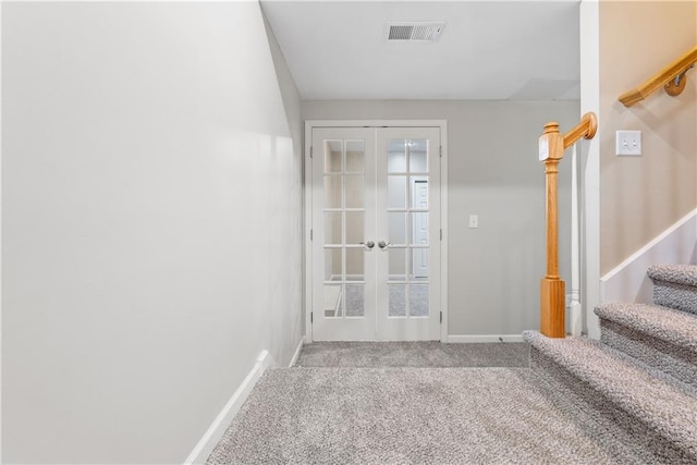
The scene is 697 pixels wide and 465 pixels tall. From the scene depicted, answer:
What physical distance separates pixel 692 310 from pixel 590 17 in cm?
143

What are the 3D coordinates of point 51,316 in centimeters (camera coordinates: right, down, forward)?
(-48, 14, 54)

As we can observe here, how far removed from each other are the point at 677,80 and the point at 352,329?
8.84 feet

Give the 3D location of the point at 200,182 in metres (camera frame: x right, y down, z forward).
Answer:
(-0.46, -0.16, 1.04)

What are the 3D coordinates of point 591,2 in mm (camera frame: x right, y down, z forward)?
(1200, -1133, 1642)

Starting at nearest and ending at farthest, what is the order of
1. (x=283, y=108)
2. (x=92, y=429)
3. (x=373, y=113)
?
1. (x=92, y=429)
2. (x=283, y=108)
3. (x=373, y=113)

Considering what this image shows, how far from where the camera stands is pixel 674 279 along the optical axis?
4.63 feet

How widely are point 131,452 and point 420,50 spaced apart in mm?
2435

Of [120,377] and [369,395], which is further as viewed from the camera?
[369,395]

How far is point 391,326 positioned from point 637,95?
93.2 inches

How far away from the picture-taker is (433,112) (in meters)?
3.07

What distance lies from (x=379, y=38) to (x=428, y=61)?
47 centimetres

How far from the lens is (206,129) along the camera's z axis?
107 centimetres

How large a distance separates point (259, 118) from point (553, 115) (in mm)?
2778

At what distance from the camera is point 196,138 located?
1009 millimetres

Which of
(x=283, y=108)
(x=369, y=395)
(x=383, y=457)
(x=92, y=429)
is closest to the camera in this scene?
(x=92, y=429)

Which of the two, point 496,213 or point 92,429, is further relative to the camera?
point 496,213

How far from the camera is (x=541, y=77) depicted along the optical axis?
261 cm

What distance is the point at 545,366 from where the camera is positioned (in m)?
1.44

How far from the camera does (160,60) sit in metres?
0.83

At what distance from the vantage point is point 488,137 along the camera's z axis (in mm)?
3076

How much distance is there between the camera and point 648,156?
1586 mm

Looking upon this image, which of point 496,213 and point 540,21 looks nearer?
point 540,21
